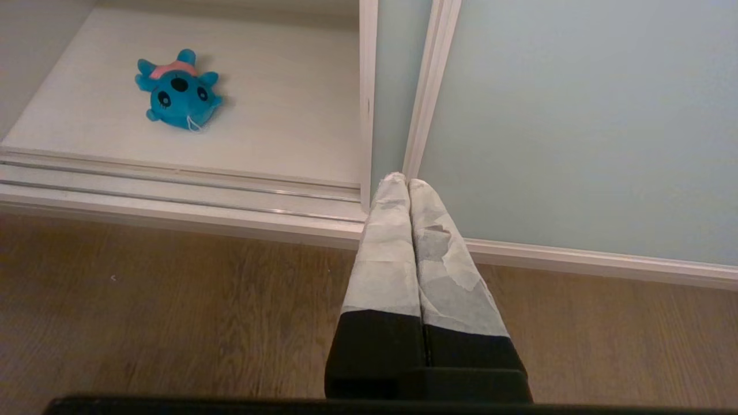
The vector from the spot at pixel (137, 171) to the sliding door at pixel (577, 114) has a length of 29.0 inches.
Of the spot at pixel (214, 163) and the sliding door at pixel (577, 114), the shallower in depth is the sliding door at pixel (577, 114).
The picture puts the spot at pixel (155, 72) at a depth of 28.3 inches.
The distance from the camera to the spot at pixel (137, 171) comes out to 27.8 inches.
